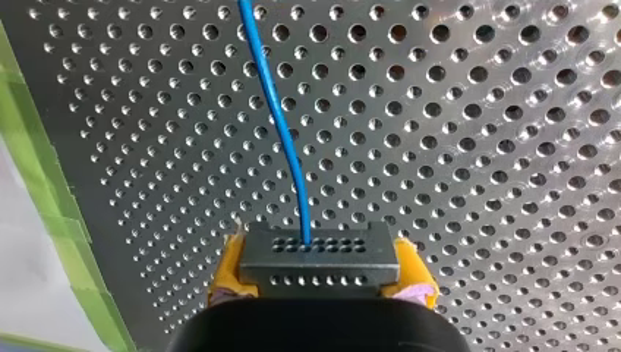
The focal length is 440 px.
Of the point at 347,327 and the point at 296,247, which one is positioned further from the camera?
the point at 296,247

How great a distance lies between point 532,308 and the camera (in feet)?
1.01

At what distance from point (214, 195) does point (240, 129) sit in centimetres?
6.2

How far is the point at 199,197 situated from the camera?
317 millimetres

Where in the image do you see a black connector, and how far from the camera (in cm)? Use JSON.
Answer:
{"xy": [320, 254], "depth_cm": 11.4}

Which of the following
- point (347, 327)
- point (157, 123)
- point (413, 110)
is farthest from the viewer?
point (157, 123)

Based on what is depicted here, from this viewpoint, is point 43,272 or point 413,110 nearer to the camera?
point 413,110

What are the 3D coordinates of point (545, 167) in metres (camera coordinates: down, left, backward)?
(-0.011, -0.128, -0.243)

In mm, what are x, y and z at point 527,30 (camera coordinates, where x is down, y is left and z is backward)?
(-74, -100, -206)

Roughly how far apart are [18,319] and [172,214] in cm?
32.3

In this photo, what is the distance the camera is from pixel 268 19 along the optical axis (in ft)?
0.75

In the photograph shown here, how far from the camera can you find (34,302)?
476mm

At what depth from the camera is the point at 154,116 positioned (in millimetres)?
284

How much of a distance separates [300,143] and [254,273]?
6.54 inches

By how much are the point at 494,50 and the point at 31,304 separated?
51.2 centimetres

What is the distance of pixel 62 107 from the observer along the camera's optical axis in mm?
297

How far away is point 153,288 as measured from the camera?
0.40 meters

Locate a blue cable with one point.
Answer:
[283,125]

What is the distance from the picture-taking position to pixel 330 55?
0.765 feet
